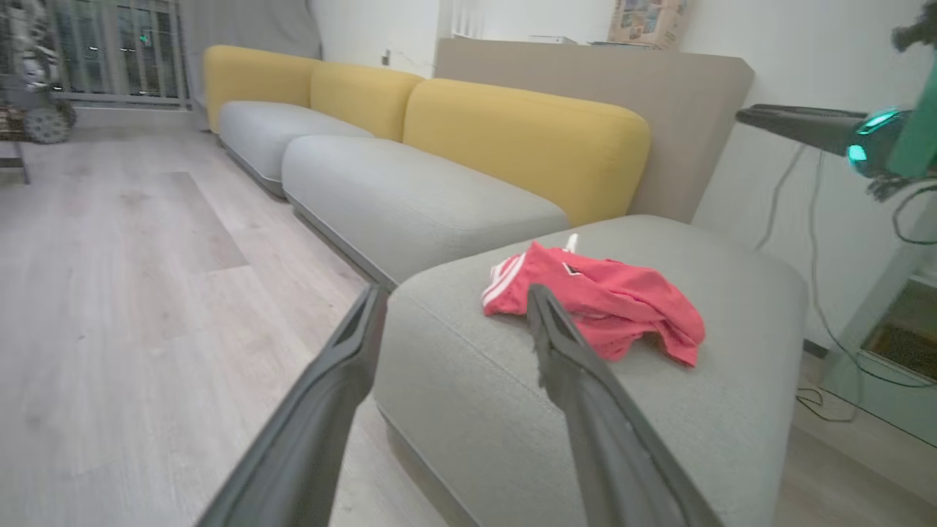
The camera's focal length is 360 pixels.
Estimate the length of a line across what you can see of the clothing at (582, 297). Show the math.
True span ≈ 28.9 cm
Endpoints: (494, 267), (703, 340)
Apparent span = sqrt((703 - 494)^2 + (340 - 267)^2) = 221 px
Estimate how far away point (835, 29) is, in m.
1.074
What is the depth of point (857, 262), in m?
1.113
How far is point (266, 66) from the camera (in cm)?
242.2
